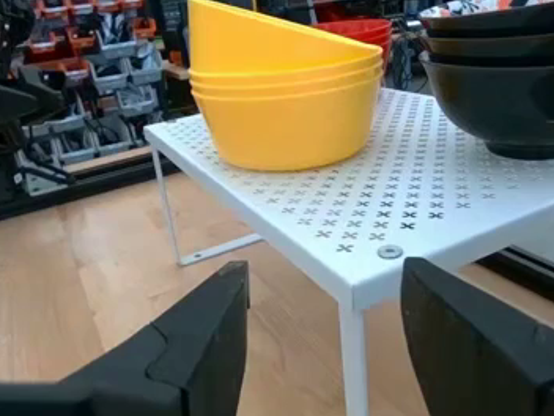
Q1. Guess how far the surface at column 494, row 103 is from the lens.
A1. Approximately 0.240 metres

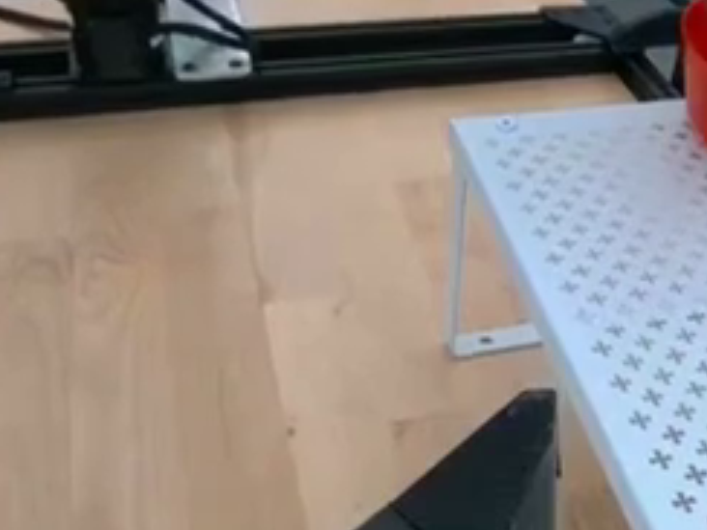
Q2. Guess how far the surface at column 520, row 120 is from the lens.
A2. Approximately 0.417 metres

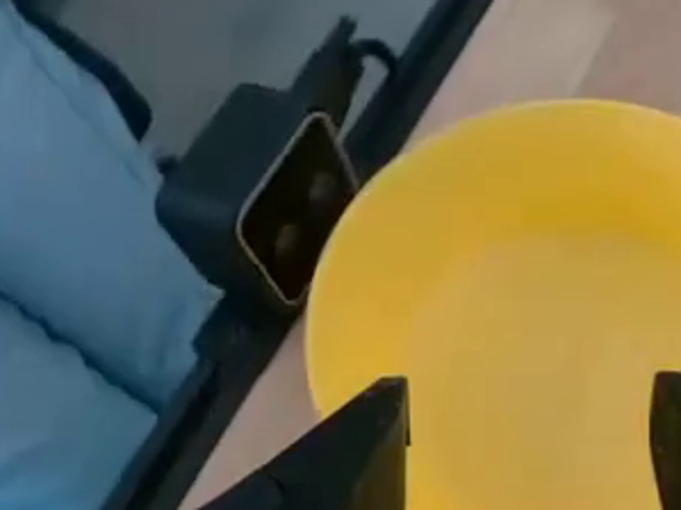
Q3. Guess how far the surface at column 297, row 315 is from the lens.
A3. Approximately 0.219 metres

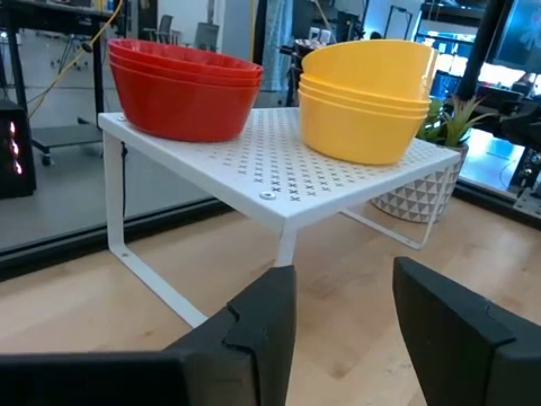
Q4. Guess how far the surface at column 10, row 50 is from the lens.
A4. Approximately 2.192 metres

